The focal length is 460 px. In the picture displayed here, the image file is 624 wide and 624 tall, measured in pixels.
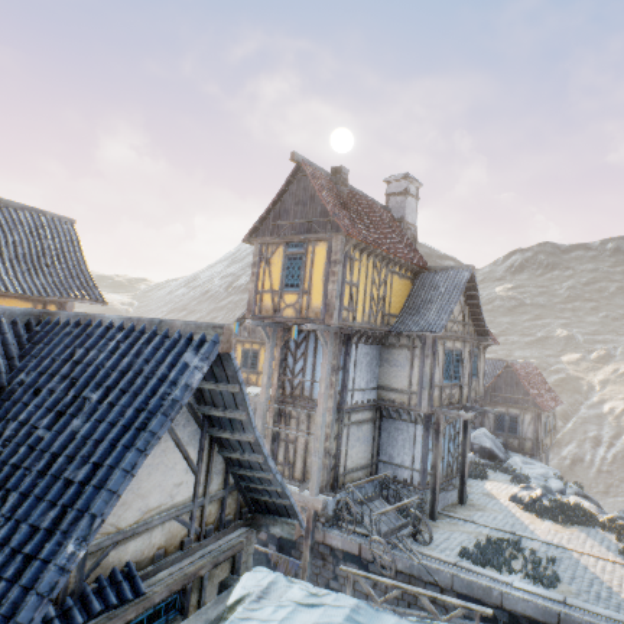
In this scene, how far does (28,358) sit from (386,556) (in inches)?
475

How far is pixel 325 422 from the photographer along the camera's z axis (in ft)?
54.6

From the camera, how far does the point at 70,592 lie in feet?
16.7

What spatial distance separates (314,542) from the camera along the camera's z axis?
16408 millimetres

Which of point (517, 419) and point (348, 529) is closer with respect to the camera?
point (348, 529)

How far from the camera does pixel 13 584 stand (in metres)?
4.10

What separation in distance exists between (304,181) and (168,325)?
1235 centimetres

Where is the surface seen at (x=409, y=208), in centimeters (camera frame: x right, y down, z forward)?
(489, -513, 2212)

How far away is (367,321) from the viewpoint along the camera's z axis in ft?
56.2

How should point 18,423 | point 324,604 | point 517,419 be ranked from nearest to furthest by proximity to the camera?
point 18,423, point 324,604, point 517,419

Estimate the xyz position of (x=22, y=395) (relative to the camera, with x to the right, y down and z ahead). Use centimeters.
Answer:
(-323, 92, 578)

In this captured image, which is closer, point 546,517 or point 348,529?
point 348,529

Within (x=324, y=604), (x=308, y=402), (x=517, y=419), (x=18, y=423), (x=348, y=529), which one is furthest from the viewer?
(x=517, y=419)

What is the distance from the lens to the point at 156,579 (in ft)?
19.4

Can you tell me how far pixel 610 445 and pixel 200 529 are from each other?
190 feet

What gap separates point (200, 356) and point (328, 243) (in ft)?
36.3

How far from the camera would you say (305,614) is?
19.0ft

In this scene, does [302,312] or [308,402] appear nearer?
[302,312]

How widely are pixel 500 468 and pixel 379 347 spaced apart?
12228 millimetres

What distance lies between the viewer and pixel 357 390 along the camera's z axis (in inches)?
700

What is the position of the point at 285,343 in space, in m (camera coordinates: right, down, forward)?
(-0.94, 1.19, 18.79)

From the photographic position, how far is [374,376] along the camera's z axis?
18.9 m

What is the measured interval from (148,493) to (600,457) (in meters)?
57.0
